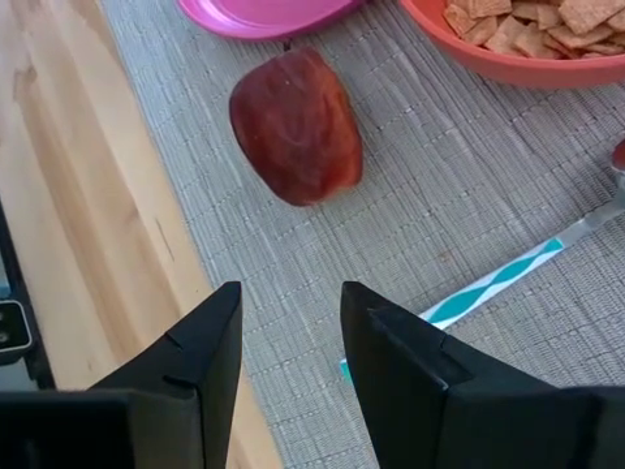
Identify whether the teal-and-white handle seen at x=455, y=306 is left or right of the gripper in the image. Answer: right
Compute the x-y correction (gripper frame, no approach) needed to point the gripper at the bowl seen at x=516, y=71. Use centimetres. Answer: right 8.2 and up 5.7
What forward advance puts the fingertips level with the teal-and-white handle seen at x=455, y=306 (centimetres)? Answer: 8.1
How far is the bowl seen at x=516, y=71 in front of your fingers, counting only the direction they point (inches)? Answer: 2.6
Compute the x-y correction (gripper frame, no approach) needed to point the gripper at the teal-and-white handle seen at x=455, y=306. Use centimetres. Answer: right 8.3 and down 4.9
